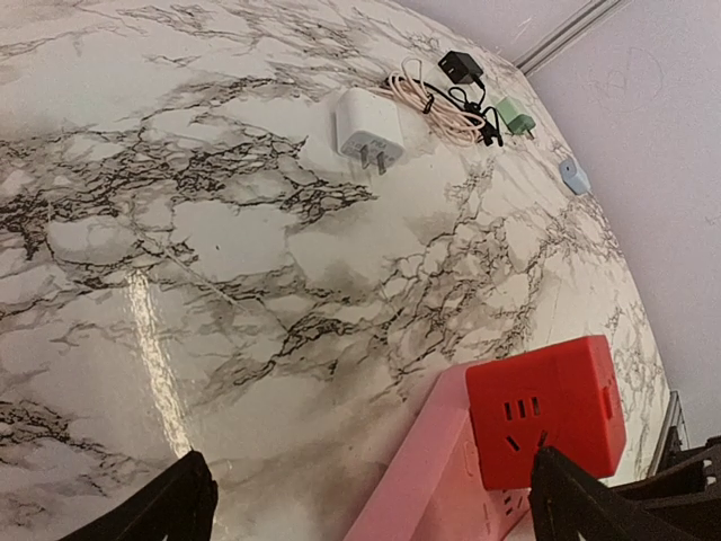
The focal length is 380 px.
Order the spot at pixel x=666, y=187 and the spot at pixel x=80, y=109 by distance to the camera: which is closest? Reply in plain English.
The spot at pixel x=80, y=109 is the nearer one.
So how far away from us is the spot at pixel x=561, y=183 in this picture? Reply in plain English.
Its depth is about 0.488 meters.
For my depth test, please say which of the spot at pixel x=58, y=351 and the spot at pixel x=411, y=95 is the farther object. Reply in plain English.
The spot at pixel x=411, y=95, it's more distant.
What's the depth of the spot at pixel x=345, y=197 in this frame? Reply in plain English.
I'd say 0.221 meters.
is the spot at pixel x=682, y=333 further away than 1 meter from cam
No
